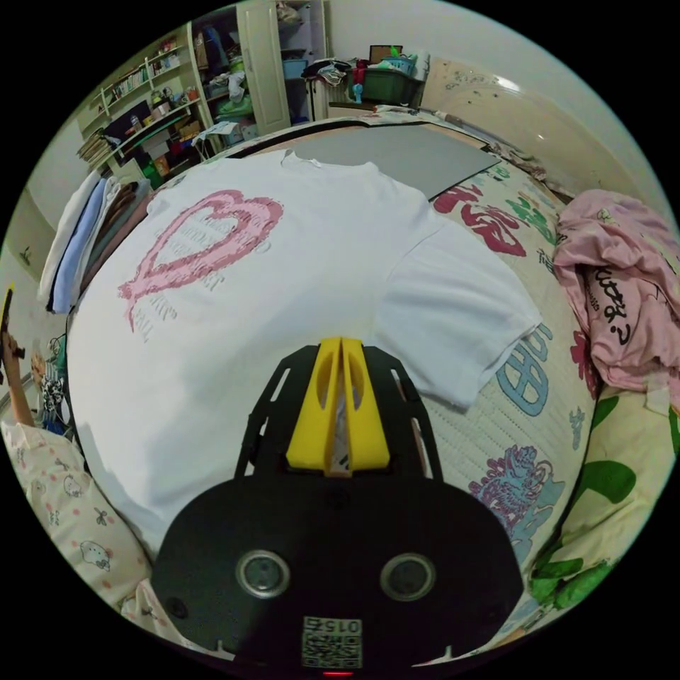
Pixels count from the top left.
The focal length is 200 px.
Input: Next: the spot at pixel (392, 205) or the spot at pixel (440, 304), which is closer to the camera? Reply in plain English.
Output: Pretty sure it's the spot at pixel (440, 304).
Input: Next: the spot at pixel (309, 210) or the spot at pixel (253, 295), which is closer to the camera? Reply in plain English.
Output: Pretty sure it's the spot at pixel (253, 295).
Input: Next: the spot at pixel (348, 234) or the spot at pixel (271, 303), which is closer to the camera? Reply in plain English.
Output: Pretty sure it's the spot at pixel (271, 303).
